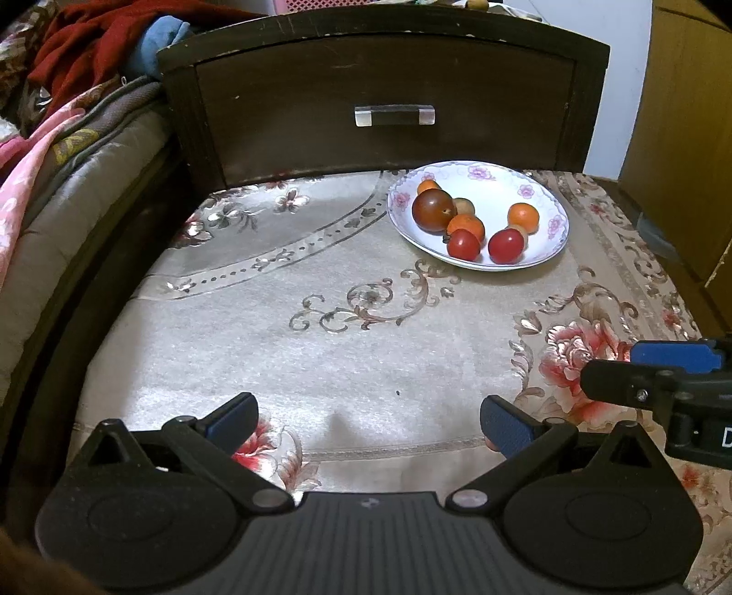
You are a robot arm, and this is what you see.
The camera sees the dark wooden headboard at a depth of 0.314 metres.
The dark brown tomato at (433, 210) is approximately 0.037 metres in width.
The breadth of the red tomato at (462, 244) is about 0.027 metres.
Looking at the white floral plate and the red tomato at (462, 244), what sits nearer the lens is the red tomato.
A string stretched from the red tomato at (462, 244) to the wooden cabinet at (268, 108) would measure 0.269 metres.
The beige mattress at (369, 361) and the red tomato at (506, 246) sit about 0.147 metres from each other.
